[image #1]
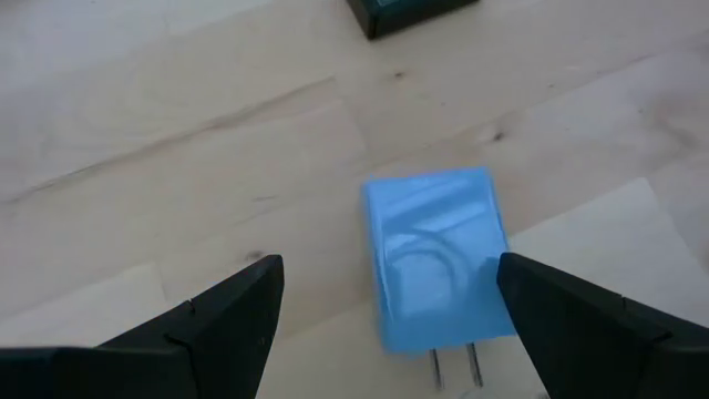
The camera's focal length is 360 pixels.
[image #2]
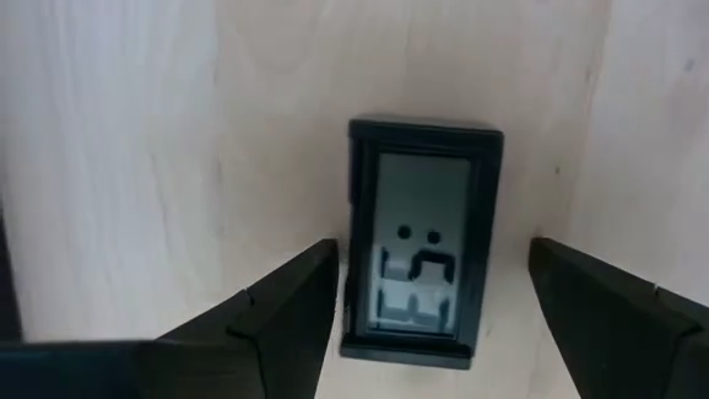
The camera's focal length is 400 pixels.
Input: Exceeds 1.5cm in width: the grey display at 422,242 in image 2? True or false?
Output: true
